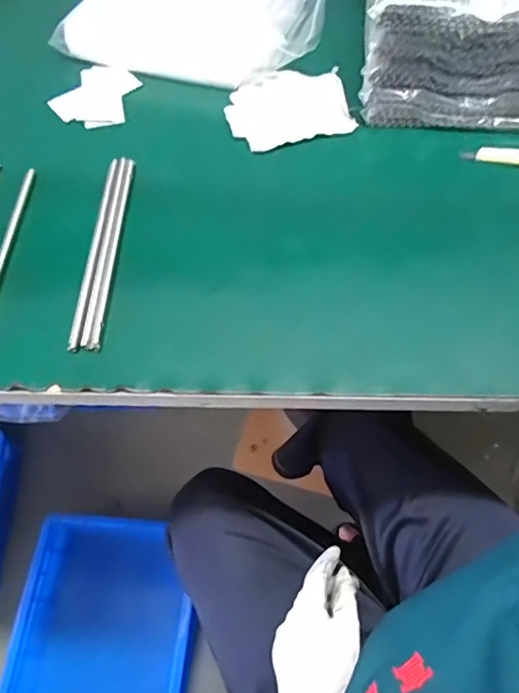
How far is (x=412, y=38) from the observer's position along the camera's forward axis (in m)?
0.512

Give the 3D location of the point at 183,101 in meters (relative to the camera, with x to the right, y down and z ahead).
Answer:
(-0.079, -0.257, 0.619)

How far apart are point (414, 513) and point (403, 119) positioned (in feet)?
1.318

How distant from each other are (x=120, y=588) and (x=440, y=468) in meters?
0.774

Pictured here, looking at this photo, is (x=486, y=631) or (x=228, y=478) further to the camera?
(x=228, y=478)

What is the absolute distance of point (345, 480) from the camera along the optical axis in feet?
1.946

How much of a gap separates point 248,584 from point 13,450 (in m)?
0.790

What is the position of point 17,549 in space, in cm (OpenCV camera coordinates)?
(-49.0, 41.6, 108.9)

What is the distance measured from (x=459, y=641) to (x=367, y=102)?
504 millimetres

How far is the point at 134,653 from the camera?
1.008 m

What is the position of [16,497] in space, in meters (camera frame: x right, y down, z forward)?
(-0.499, 0.317, 1.117)

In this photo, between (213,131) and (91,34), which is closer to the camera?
(213,131)

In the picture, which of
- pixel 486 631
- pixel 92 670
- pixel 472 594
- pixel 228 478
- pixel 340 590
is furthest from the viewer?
pixel 92 670

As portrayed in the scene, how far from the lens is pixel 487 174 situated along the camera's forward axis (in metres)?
0.548

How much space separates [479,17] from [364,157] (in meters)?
0.150

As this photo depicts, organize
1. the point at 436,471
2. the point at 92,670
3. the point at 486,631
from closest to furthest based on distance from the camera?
the point at 486,631 → the point at 436,471 → the point at 92,670

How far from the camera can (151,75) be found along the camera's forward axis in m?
0.648

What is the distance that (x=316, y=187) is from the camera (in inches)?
22.43

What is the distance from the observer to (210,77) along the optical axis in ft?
2.104

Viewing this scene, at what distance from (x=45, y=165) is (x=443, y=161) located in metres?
0.398

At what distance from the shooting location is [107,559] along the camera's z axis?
3.500 ft

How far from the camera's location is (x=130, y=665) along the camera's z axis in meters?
0.992
